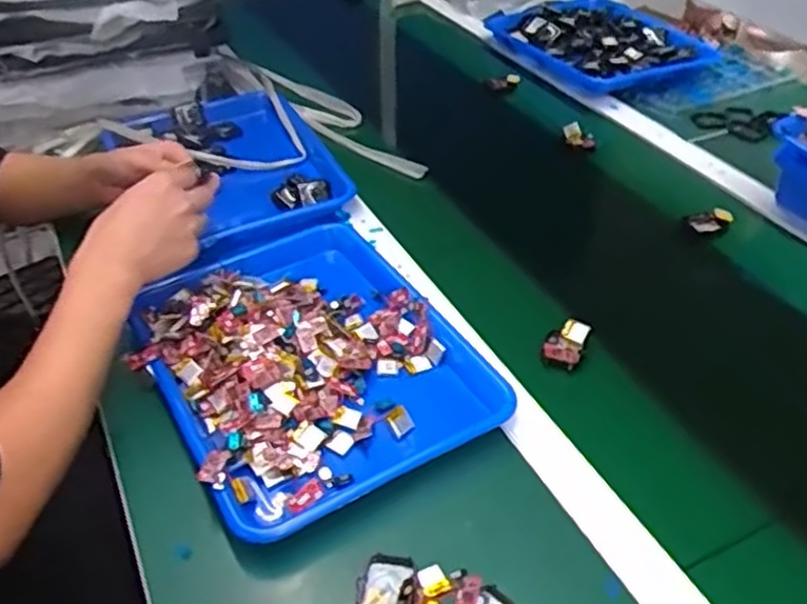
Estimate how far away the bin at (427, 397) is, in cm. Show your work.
Endpoints: (225, 527), (506, 381)
True size ≈ 28.9 cm
Apparent size = sqrt((506 - 225)^2 + (527 - 381)^2) = 317 px
Focal length ≈ 760 px
Distance = focal length * true size / apparent size = 760 * 28.9 / 317 = 69.3 cm
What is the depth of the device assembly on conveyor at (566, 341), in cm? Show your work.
Endpoints: (573, 318), (556, 366)
True size ≈ 4.7 cm
Apparent size = sqrt((573 - 556)^2 + (366 - 318)^2) = 51 px
Distance = focal length * true size / apparent size = 760 * 4.7 / 51 = 70.0 cm
